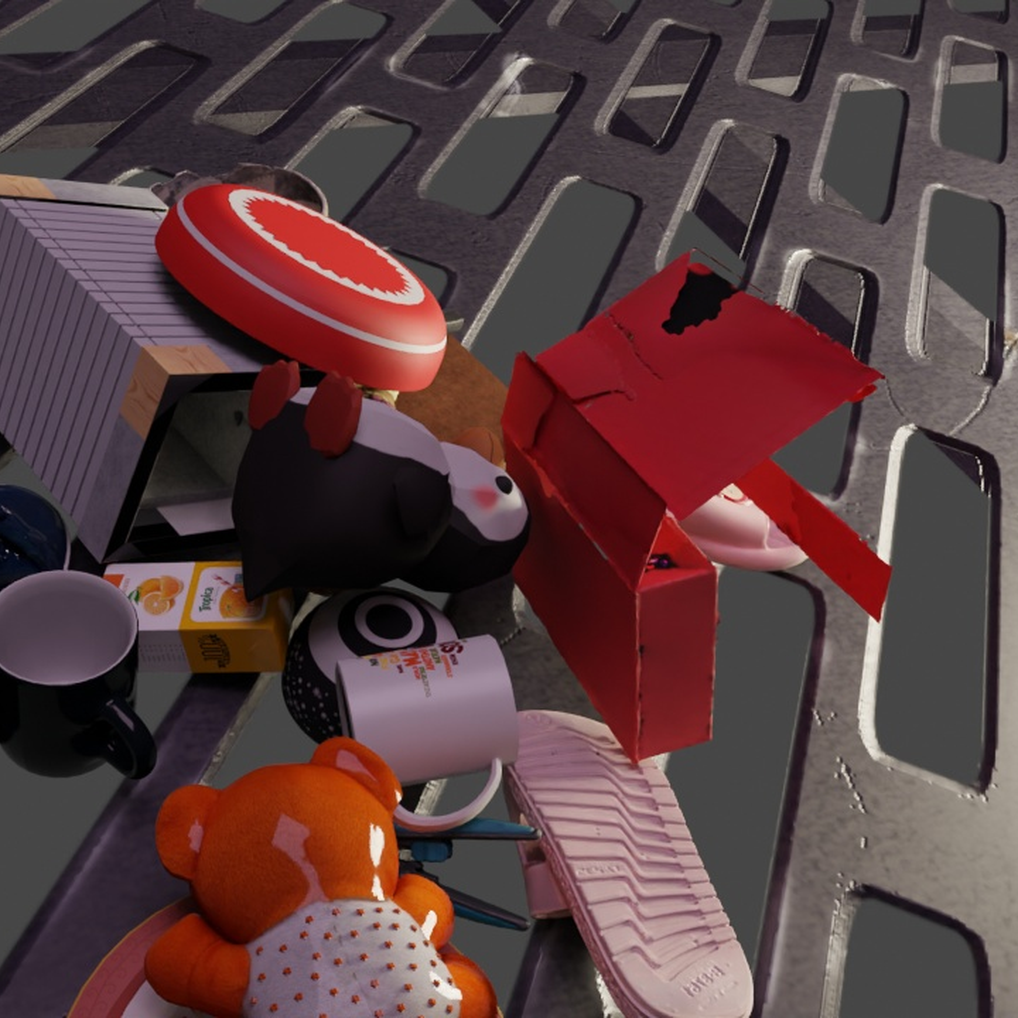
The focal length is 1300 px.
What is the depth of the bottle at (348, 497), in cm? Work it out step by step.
Endpoints: (343, 377), (352, 589)
Physical size ≈ 14.6 cm
Size in the image = √((352 - 343)² + (589 - 377)²) = 212 px
Distance from the camera = focal length · physical size / size in the image = 1300 · 14.6 / 212 = 89.5 cm
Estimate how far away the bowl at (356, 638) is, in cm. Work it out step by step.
Endpoints: (291, 717), (427, 601)
Physical size ≈ 11.2 cm
Size in the image = √((427 - 291)² + (717 - 601)²) = 179 px
Distance from the camera = focal length · physical size / size in the image = 1300 · 11.2 / 179 = 81.3 cm
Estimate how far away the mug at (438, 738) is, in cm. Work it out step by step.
Endpoints: (414, 647), (445, 831)
Physical size ≈ 10.4 cm
Size in the image = √((445 - 414)² + (831 - 647)²) = 187 px
Distance from the camera = focal length · physical size / size in the image = 1300 · 10.4 / 187 = 72.3 cm
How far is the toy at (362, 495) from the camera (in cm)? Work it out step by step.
Endpoints: (232, 510), (529, 512)
Physical size ≈ 18.2 cm
Size in the image = √((529 - 232)² + (512 - 510)²) = 297 px
Distance from the camera = focal length · physical size / size in the image = 1300 · 18.2 / 297 = 79.7 cm
